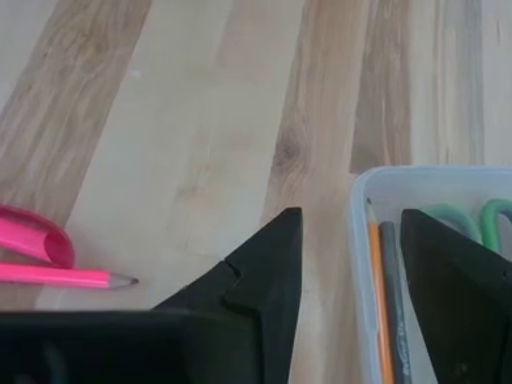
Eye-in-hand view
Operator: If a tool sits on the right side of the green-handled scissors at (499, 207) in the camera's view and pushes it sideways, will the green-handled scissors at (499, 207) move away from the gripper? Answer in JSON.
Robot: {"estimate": "no"}
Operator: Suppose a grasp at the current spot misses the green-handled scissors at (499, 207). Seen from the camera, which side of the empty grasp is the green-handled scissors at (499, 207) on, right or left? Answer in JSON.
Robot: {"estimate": "right"}
